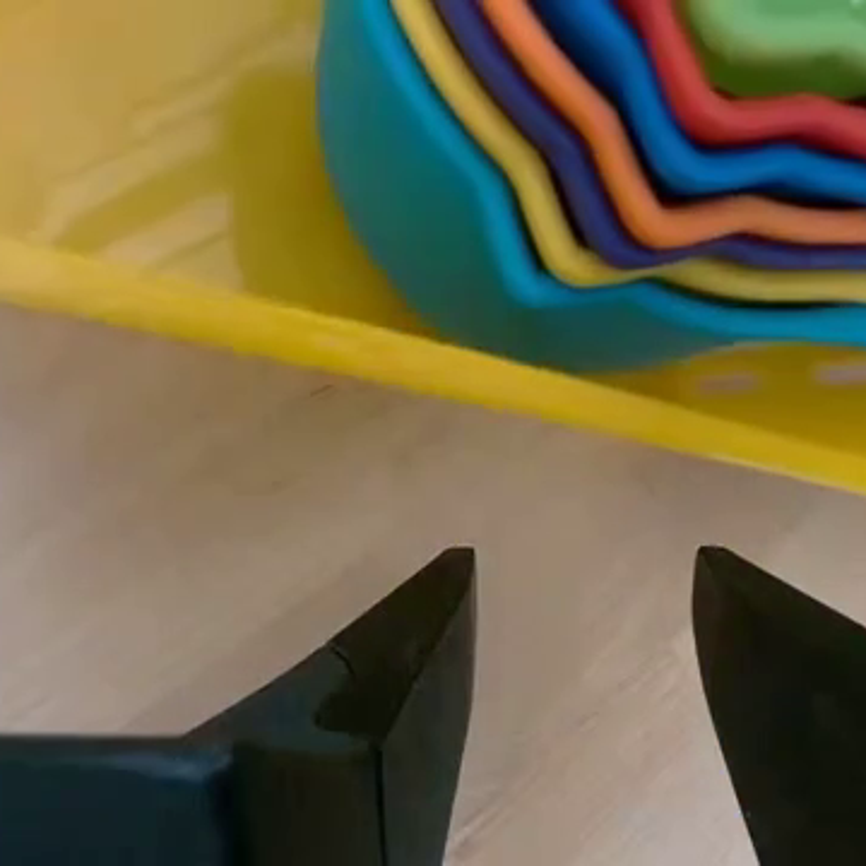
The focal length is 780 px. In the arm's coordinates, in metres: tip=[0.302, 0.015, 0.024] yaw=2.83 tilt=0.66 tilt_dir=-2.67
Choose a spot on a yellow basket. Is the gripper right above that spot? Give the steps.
Yellow basket: at (34, 152)
Spot straight below the gripper: (485, 566)
Error right in the image ≈ -0.071 m
Error up in the image ≈ 0.059 m
Image right, in the arm's axes = (cos(yaw), sin(yaw)) = (cos(2.83), sin(2.83)) = (-0.952, 0.307)
Image up, in the arm's axes = (-sin(yaw), cos(yaw)) = (-0.307, -0.952)
Move = error right × image right + error up × image up = -0.071 × (-0.952, 0.307) + 0.059 × (-0.307, -0.952) = (0.049, -0.078) m
New position = tip + move = (0.302, 0.015) + (0.049, -0.078) = (0.351, -0.063) m
Length of the move = √(0.049² + (-0.078)²) = 0.092 m
Lined up (within 0.02 m)? 0.092 ≥ 0.02, so no
